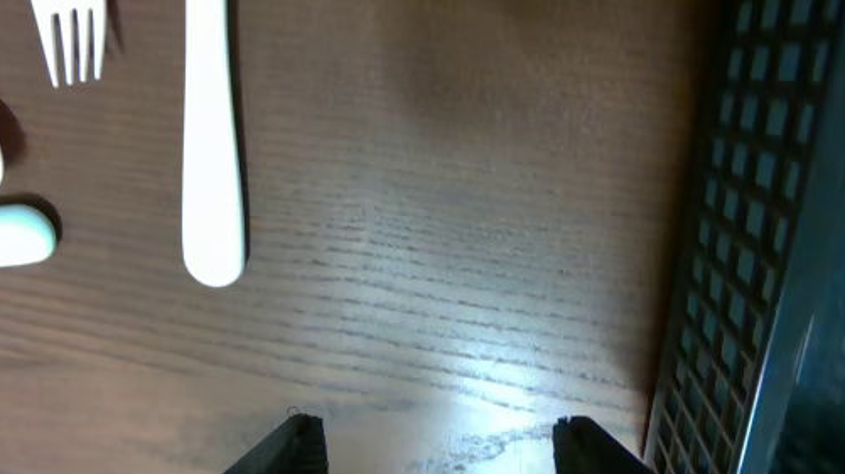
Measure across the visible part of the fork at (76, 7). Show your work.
Physical span ~ 2.4 cm
Opposite edges: (35, 19), (105, 0)
Apparent span = sqrt((105 - 35)**2 + (19 - 0)**2) = 73 px
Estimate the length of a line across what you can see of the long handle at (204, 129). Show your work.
Physical span ~ 1.7 cm
Opposite edges: (185, 130), (233, 128)
Apparent span = sqrt((233 - 185)**2 + (130 - 128)**2) = 48 px
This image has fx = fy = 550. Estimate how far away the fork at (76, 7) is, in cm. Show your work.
Distance = focal length * physical span / apparent span = 550 * 2.4 / 73 = 18.1 cm
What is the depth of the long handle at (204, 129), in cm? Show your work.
Distance = focal length * physical span / apparent span = 550 * 1.7 / 48 = 19.5 cm
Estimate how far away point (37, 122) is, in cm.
19.0
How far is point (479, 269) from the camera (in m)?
0.200
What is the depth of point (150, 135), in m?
0.189
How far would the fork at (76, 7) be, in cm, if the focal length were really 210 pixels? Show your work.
Distance = focal length * physical span / apparent span = 210 * 2.4 / 73 = 6.9 cm
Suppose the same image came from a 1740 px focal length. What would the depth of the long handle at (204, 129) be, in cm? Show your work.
Distance = focal length * physical span / apparent span = 1740 * 1.7 / 48 = 61.6 cm
